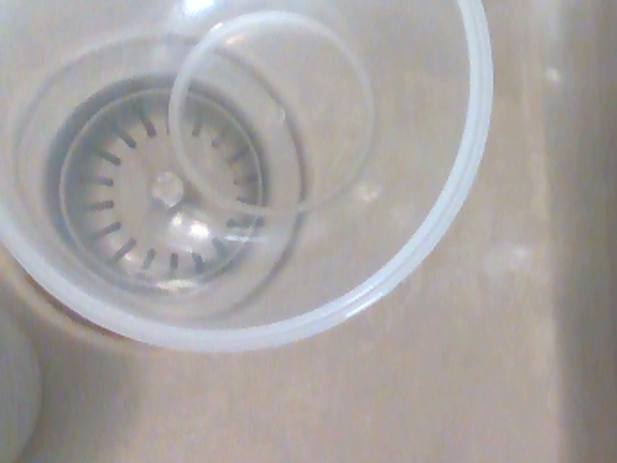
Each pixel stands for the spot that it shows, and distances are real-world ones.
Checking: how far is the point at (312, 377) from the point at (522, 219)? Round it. ~3 inches.
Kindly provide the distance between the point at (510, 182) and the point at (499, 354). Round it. ~2 inches.
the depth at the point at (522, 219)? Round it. ~14 inches.
